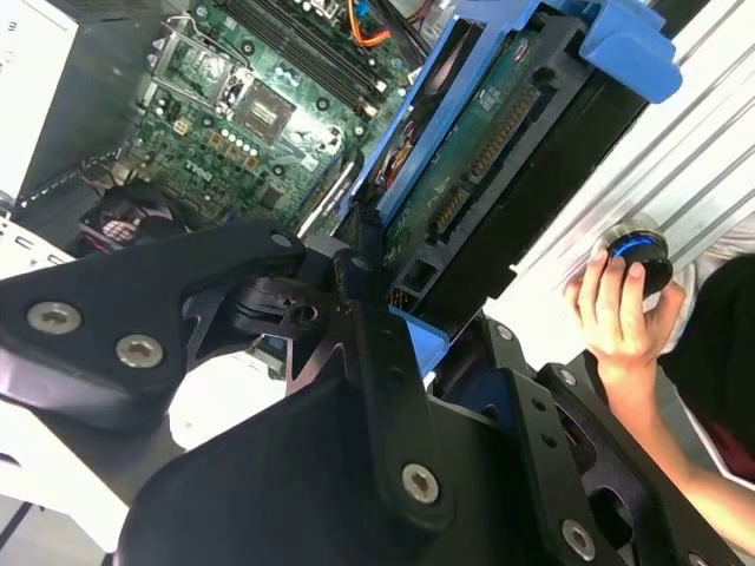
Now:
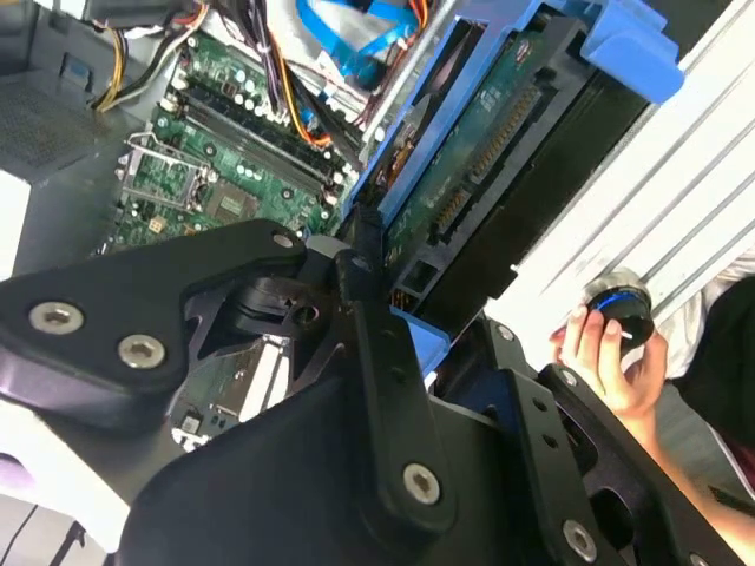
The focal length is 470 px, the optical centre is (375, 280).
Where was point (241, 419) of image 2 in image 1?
hidden
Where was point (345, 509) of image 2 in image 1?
on the gripper
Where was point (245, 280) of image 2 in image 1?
on the gripper
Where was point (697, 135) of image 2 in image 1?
[732, 79]
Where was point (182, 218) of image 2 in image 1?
[209, 123]
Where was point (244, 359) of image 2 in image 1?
hidden
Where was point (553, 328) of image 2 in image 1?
[568, 275]
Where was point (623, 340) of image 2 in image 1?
[646, 281]
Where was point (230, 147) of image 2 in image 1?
[270, 46]
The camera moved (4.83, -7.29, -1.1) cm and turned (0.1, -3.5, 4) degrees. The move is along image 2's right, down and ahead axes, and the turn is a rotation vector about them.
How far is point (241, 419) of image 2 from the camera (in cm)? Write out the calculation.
In image 1: hidden, so can't triangulate
Depth ≈ 41.4 cm
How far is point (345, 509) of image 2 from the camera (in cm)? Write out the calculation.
In image 1: it moves with the camera, so can't triangulate
Depth ≈ 6.3 cm
